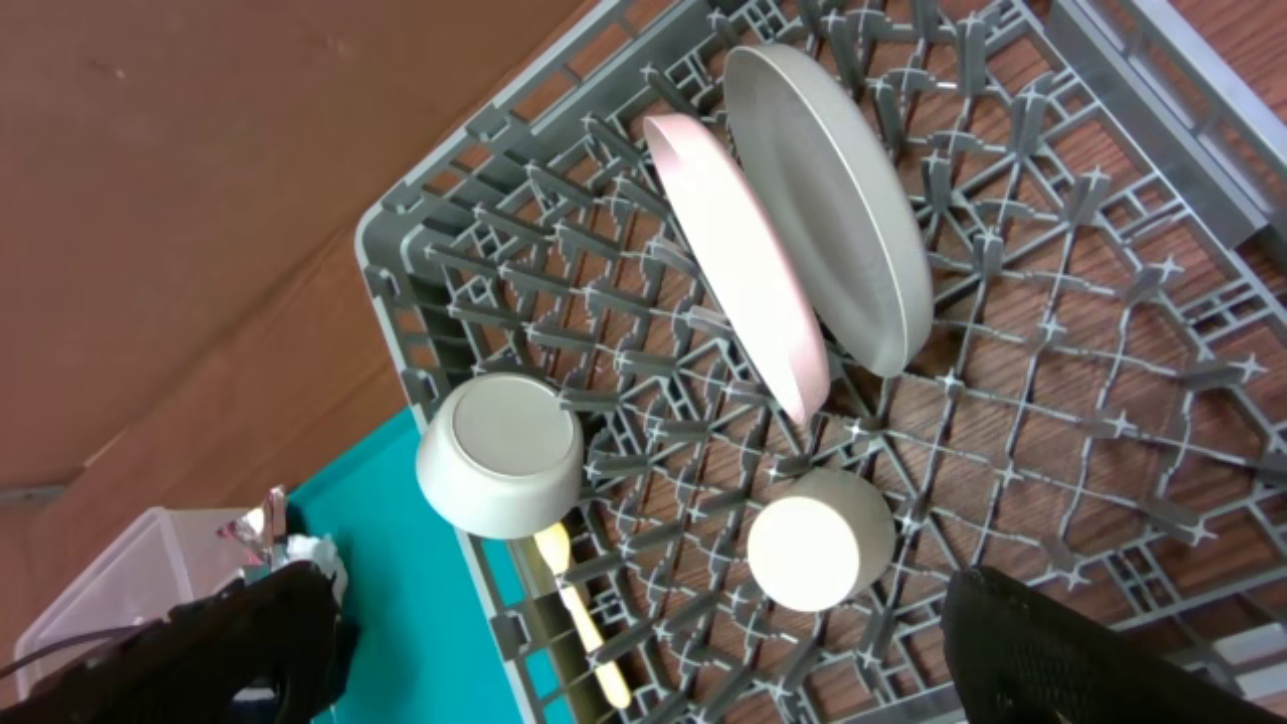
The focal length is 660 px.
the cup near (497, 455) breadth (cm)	11
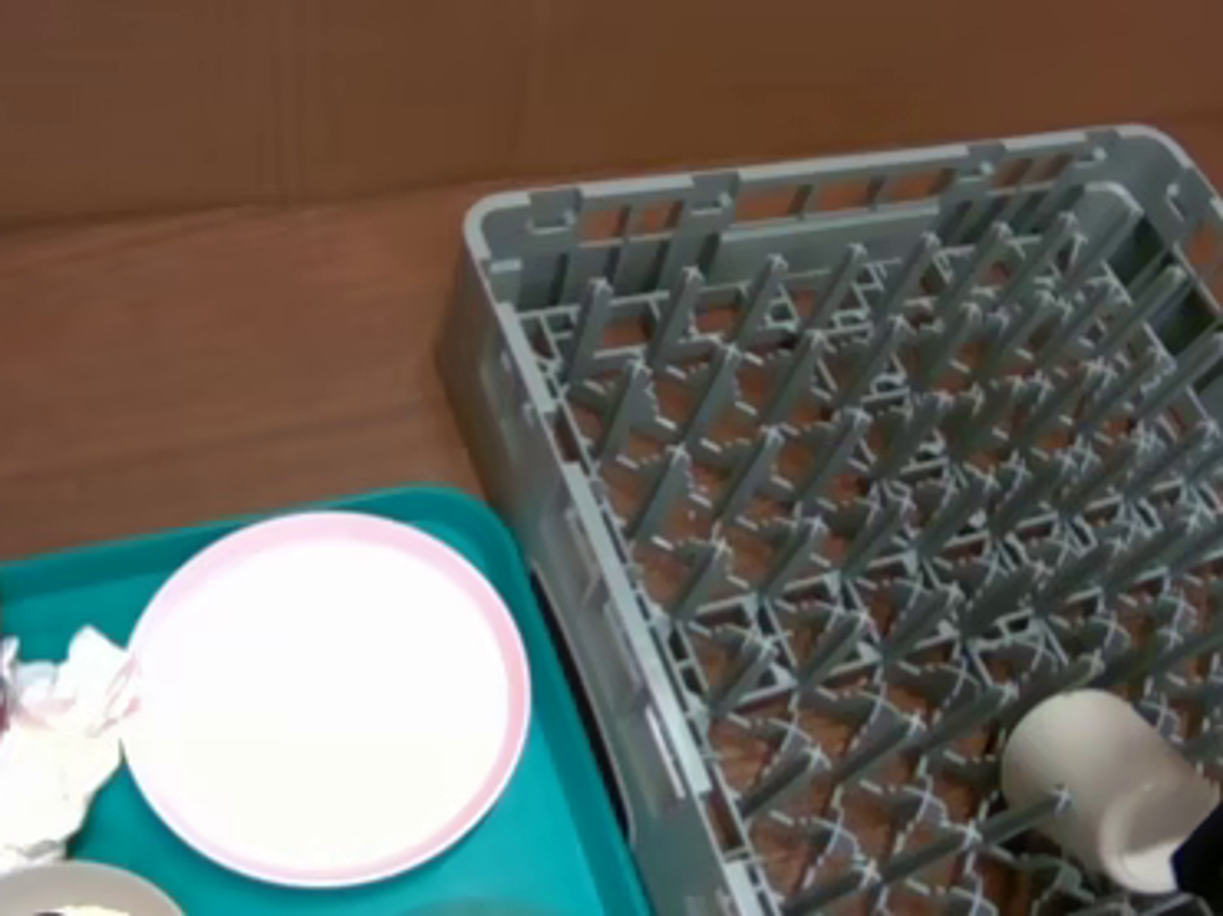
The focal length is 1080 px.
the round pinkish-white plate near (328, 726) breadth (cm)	18
